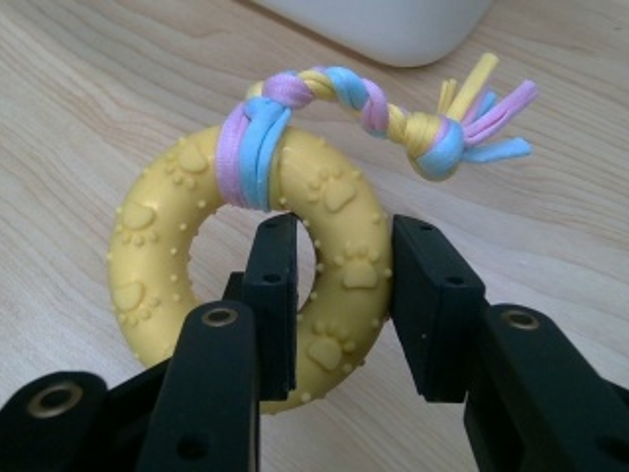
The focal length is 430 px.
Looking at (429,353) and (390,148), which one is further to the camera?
(390,148)

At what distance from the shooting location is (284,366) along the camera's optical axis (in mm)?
78

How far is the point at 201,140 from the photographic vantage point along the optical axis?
0.097 metres

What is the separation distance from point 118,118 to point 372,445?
0.182 m

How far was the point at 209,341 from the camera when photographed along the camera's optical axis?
0.066 metres

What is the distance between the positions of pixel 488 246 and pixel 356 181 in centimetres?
10.8

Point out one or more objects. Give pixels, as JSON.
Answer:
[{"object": "yellow rubber ring toy", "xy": [152, 244]}]

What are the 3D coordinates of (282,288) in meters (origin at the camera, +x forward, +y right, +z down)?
(0.075, -0.006, 0.009)

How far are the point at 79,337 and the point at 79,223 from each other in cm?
5.0

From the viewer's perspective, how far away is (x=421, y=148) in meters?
0.112

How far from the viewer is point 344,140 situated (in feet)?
0.651

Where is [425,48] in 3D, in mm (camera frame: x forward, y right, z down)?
(193, 50, -85)

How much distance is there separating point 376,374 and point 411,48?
142 mm

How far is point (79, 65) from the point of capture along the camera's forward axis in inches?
8.47

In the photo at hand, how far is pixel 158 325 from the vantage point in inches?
3.72

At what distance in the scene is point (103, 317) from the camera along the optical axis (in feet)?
0.557

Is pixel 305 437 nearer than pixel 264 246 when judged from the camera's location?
No

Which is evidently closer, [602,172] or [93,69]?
[602,172]
